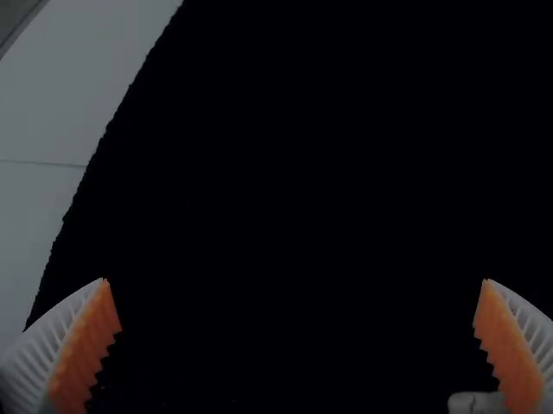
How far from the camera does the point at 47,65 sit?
34.1cm

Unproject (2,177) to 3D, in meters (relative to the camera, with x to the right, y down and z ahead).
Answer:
(-0.214, -0.027, 0.273)

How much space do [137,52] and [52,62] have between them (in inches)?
3.44

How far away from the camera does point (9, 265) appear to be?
0.24 metres

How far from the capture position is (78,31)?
369mm

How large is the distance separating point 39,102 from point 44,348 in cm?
30.3

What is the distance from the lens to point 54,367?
0.265ft

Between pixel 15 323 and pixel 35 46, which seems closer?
pixel 15 323

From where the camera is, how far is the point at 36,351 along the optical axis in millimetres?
82

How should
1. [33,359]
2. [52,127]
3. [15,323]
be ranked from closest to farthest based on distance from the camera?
[33,359] < [15,323] < [52,127]

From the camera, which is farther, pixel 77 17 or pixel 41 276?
pixel 77 17

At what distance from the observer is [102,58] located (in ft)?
1.12

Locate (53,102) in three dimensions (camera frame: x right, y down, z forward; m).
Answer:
(-0.194, -0.089, 0.315)

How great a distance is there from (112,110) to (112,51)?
7.8cm

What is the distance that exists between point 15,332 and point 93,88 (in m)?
0.20

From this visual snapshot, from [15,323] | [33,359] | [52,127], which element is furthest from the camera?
[52,127]

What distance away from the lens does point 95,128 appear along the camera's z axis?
0.30 metres

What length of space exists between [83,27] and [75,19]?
27 millimetres

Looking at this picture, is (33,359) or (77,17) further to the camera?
(77,17)

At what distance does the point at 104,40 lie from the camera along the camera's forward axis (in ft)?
1.17

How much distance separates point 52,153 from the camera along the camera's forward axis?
286 millimetres

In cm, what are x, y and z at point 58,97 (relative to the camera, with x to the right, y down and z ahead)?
(-19.1, -9.3, 31.7)

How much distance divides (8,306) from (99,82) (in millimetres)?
188
